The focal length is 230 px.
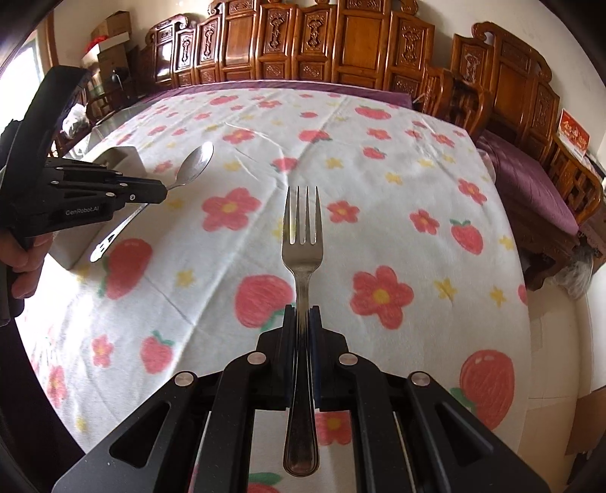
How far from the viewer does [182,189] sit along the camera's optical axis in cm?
27.1

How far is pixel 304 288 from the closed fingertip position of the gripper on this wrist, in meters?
0.019

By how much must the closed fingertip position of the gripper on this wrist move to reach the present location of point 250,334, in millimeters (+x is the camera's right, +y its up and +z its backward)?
(-40, -24, -39)

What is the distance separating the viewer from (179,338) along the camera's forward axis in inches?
6.46

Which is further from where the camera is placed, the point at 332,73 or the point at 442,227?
the point at 332,73

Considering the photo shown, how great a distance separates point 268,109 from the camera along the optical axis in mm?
422

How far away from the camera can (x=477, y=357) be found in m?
0.147

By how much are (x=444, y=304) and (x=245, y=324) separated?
17.3cm

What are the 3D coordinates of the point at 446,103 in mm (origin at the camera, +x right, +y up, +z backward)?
(397, 417, -445)

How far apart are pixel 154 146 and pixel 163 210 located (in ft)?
0.761

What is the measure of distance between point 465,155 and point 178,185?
0.476m

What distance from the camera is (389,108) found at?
448mm

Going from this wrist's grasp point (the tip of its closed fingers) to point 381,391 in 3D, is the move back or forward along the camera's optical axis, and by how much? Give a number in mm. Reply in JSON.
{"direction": "back", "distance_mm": 67}

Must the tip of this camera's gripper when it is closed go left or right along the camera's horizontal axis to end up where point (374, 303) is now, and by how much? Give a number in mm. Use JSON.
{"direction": "right", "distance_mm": 59}

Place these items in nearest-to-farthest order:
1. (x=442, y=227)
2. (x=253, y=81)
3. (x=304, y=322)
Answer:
(x=304, y=322), (x=442, y=227), (x=253, y=81)

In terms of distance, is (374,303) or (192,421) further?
(374,303)

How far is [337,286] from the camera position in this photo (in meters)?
0.192

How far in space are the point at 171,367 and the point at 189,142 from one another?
0.369 meters

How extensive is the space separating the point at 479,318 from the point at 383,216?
0.482 ft

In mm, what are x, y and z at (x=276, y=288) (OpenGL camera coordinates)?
(-21, -27, -191)

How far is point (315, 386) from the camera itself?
0.235 ft

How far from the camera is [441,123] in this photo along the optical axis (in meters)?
0.426

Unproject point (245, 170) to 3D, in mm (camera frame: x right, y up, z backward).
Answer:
(-73, 112, -286)

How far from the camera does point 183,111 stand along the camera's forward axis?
47.3cm

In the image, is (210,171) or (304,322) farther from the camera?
(210,171)

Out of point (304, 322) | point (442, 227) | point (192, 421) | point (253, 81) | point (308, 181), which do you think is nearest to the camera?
point (192, 421)

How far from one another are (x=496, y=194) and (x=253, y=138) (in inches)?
16.36
